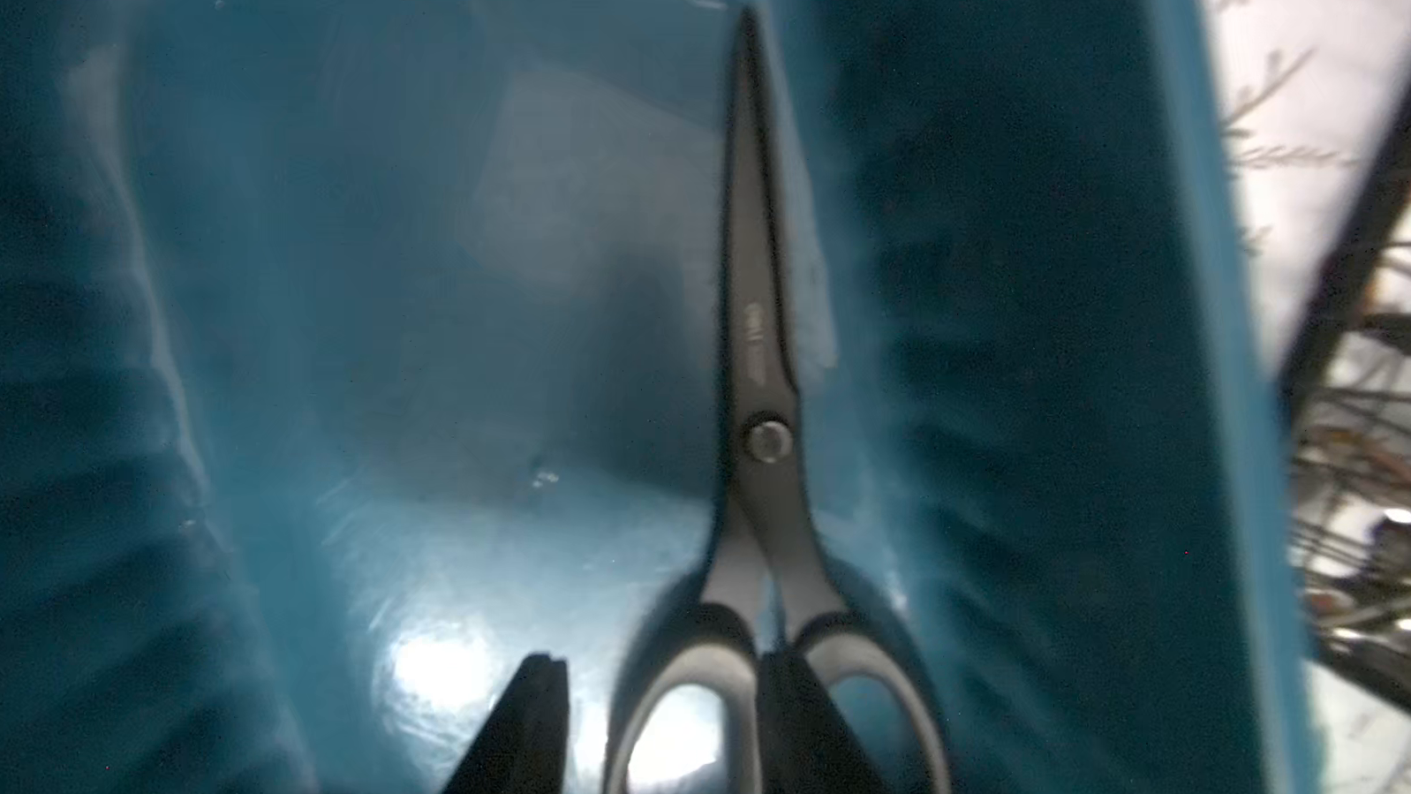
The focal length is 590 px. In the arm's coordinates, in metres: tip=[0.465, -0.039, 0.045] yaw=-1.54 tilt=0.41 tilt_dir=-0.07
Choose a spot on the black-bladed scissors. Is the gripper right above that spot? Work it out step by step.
Black-bladed scissors: at (764, 540)
Spot straight below the gripper: (648, 597)
Error right in the picture ≈ 0.022 m
Error up in the picture ≈ 0.013 m
Picture right, in the arm's axes = (cos(yaw), sin(yaw)) = (cos(-1.54), sin(-1.54)) = (0.031, -1.000)
Picture up, in the arm's axes = (-sin(yaw), cos(yaw)) = (1.000, 0.031)
Move = error right · picture right + error up · picture up = 0.022 · (0.031, -1.000) + 0.013 · (1.000, 0.031) = (0.014, -0.022) m
Goal = tip + move = (0.465, -0.039) + (0.014, -0.022) = (0.479, -0.061) m
Length of the move = √(0.014² + (-0.022)²) = 0.026 m
Lined up (within 0.02 m)? 0.026 ≥ 0.02, so no
